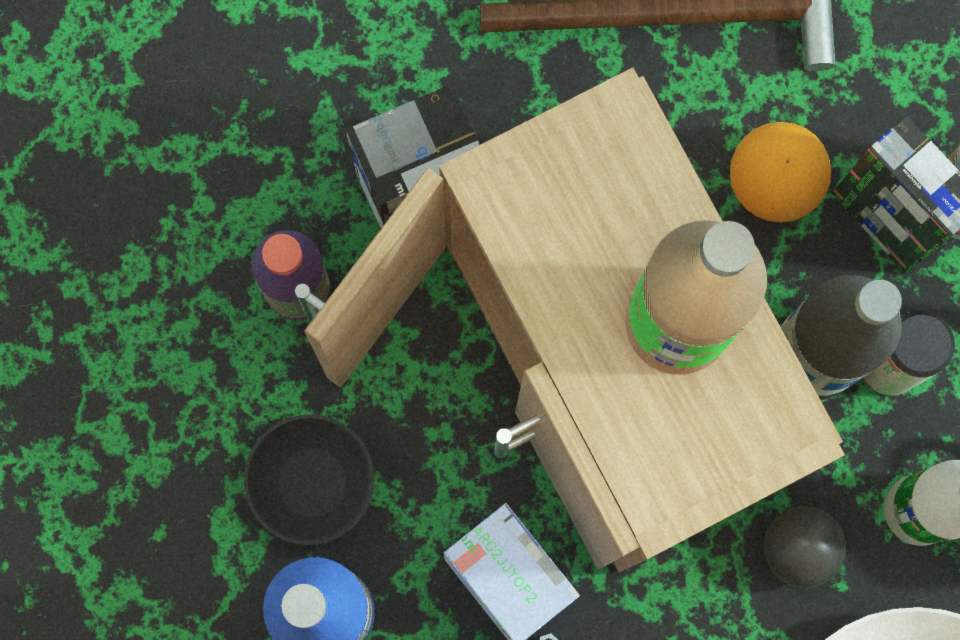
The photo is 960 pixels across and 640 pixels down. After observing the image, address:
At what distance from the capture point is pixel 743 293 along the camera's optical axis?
136.1cm

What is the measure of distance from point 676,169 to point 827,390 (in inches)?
11.21

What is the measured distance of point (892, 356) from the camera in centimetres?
173.0

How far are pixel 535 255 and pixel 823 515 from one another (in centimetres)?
37.5

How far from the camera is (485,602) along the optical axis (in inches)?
66.13

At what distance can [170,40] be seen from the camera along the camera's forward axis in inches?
74.71

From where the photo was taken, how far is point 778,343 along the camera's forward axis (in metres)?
1.578

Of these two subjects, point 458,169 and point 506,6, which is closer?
point 458,169

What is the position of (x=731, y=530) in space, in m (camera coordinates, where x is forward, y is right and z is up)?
(1.840, 0.210, -0.176)

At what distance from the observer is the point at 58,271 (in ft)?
6.126

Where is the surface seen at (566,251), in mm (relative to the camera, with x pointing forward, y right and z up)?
(1587, 62, 49)

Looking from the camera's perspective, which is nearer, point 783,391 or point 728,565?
point 783,391

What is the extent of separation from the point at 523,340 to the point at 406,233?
10.38 inches

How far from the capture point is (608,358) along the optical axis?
5.170 ft

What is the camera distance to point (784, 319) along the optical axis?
1867mm

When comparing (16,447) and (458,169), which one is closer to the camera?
(458,169)

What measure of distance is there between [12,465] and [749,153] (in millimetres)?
666
